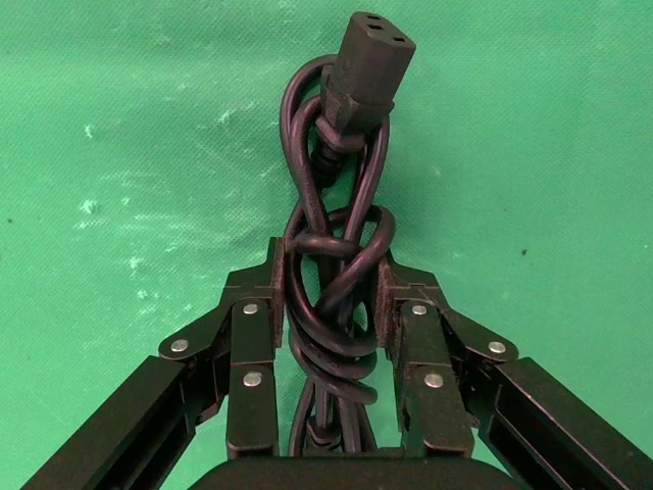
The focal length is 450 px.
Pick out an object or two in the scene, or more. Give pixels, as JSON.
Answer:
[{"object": "cord", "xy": [335, 296]}]

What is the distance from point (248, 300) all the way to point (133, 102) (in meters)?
0.096

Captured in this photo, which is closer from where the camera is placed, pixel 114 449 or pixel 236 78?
pixel 114 449

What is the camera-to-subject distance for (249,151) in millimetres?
172

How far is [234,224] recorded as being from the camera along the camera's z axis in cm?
18.0

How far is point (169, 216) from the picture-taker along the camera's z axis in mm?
178

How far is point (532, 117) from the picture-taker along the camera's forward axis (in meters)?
0.177

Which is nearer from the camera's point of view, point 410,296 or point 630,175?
point 410,296

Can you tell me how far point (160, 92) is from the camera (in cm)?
16.4

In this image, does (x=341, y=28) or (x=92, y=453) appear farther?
(x=341, y=28)

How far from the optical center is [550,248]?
0.194 meters

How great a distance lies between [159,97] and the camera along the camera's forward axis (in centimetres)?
16.5

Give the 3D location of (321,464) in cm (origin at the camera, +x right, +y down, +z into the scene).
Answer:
(-0.1, 3.6, 7.2)

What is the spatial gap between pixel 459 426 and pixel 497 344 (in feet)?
0.108

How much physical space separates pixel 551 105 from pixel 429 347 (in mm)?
121

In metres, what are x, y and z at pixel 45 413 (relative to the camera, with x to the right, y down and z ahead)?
(-0.134, 0.080, 0.202)

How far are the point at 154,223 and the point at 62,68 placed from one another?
0.065m

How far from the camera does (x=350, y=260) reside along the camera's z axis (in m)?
0.150
